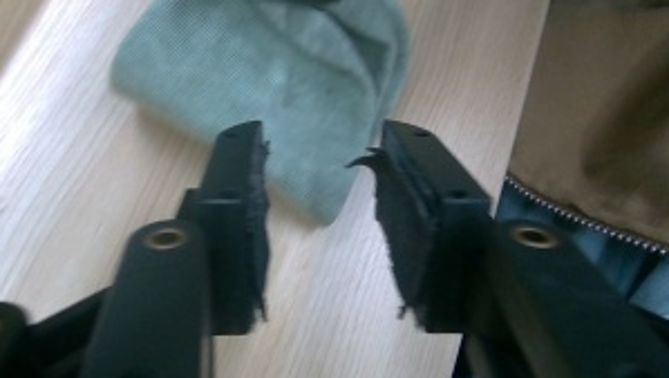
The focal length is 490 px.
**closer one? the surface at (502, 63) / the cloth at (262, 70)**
The cloth at (262, 70)

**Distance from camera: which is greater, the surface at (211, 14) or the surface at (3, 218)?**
The surface at (3, 218)

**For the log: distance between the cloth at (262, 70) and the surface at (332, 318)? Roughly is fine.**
0.08 metres

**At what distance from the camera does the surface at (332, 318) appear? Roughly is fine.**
0.16 metres

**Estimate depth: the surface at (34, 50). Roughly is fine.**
0.15 metres

